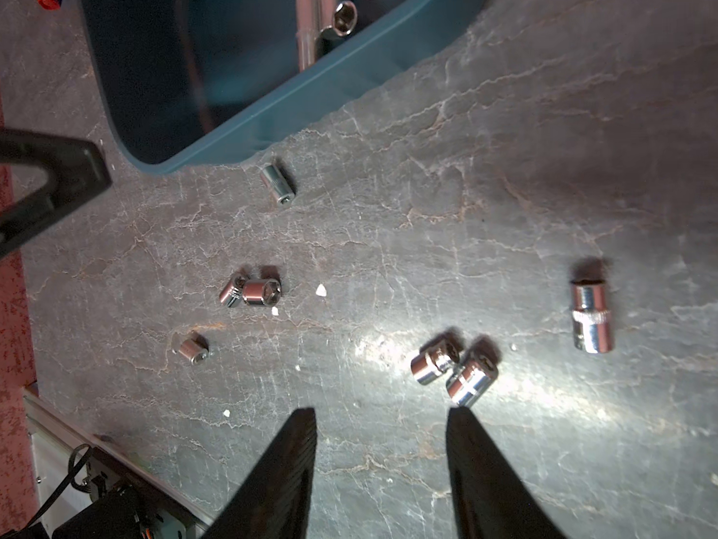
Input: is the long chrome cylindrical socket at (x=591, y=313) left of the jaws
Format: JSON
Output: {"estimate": false}
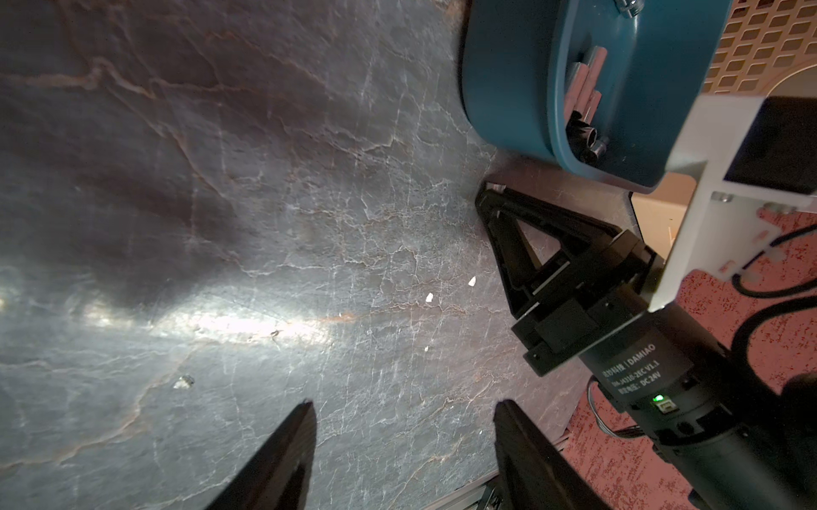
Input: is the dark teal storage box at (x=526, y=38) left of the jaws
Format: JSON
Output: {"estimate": false}
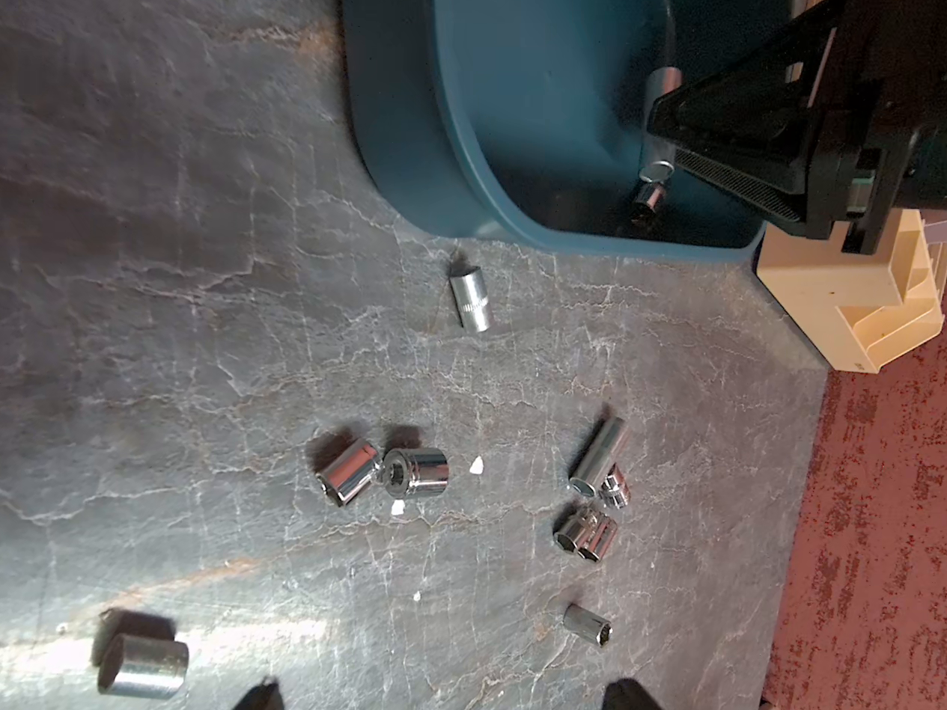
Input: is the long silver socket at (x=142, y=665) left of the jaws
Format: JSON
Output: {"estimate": true}
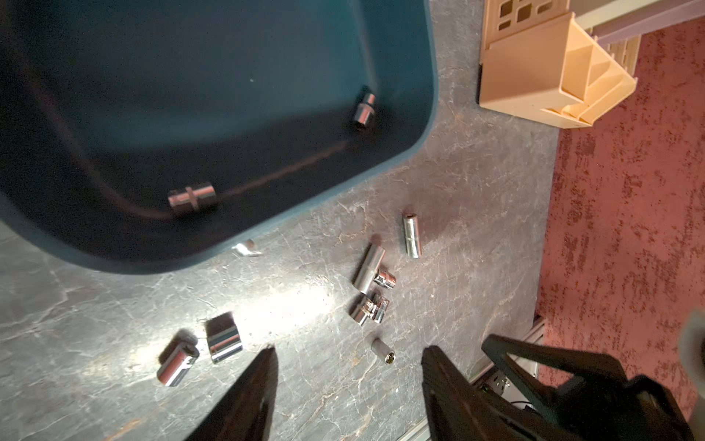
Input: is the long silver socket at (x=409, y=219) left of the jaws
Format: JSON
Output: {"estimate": false}
